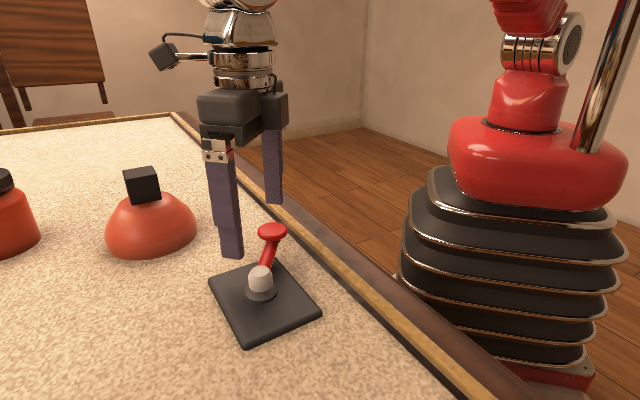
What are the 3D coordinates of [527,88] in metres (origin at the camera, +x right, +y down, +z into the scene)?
(0.454, -0.244, 0.784)

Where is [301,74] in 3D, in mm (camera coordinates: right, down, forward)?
(-177, -1203, 3434)

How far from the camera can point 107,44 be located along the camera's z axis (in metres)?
2.551

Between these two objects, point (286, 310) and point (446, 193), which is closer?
point (286, 310)

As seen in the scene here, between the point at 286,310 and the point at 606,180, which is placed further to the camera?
the point at 606,180

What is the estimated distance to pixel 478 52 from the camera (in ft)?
8.774

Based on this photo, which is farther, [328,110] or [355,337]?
[328,110]

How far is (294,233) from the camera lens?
54.4 centimetres

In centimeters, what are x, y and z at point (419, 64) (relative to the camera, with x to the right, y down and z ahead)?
(88.0, -119.9, 316.8)

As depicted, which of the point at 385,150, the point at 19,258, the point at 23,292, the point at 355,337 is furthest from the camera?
the point at 385,150

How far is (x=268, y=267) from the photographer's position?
0.400m

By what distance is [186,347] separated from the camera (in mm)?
340

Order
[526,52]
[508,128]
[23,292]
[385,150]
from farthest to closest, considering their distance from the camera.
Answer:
[385,150]
[508,128]
[526,52]
[23,292]

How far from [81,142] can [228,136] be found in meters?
0.748

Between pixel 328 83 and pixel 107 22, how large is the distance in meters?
1.934

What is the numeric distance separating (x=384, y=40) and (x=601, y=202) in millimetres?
3148

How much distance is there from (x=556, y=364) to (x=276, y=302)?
0.922 meters

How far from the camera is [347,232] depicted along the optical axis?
201.1 centimetres

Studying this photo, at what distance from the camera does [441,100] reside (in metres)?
3.057

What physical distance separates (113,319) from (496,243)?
2.563 ft

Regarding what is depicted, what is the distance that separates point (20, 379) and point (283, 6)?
10.952 feet

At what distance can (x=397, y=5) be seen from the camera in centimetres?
322.6

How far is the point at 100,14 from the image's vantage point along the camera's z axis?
2.467 metres
